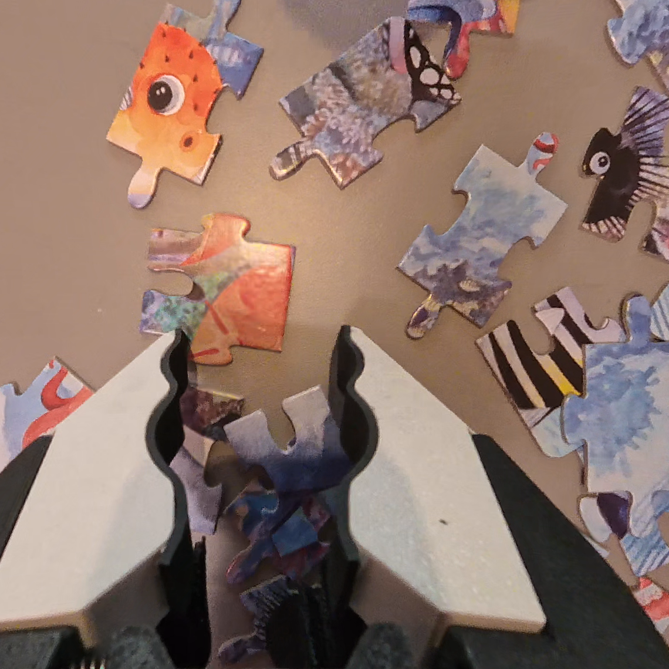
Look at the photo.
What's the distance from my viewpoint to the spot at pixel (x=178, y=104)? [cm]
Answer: 15.4 cm
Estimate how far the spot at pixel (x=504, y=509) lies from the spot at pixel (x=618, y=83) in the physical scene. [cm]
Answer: 15.5 cm
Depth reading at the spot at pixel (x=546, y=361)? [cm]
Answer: 16.5 cm
